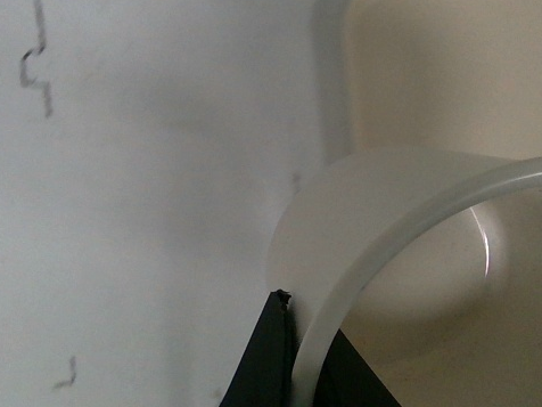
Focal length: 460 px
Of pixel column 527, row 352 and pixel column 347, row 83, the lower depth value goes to pixel column 527, row 352.
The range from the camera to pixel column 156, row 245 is 9.4in.
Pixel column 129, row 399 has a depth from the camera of 9.2in.
